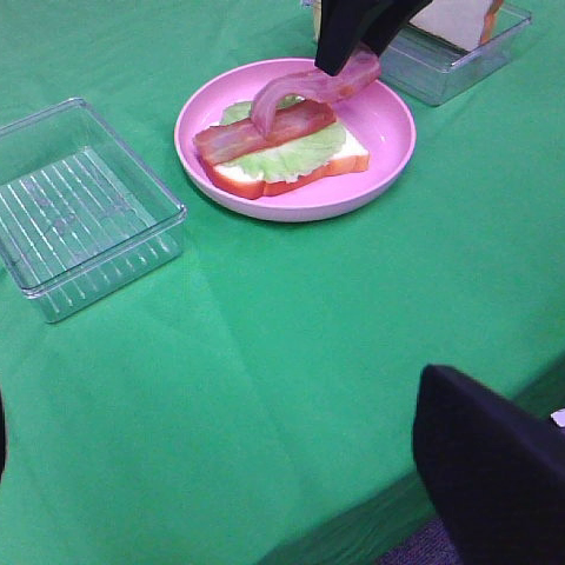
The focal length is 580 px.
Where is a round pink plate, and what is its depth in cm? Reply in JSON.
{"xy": [376, 114], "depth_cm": 54.7}
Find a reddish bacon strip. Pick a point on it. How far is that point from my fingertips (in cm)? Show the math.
Where the fingertips would meet: at (207, 409), depth ≈ 12.1 cm
Reddish bacon strip: at (221, 144), depth ≈ 51.2 cm
Forward = object depth - fingertip depth = 51.2 - 12.1 = 39.1 cm
Right of the fingertips ≈ 1.3 cm
Down from the fingertips ≈ -13.1 cm
Total distance = sqrt(forward^2 + right^2 + down^2) = sqrt(39.1^2 + 1.3^2 + (-13.1)^2) = 41.3 cm
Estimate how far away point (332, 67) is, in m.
0.460
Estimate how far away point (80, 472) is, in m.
0.363
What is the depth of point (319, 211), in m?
0.462
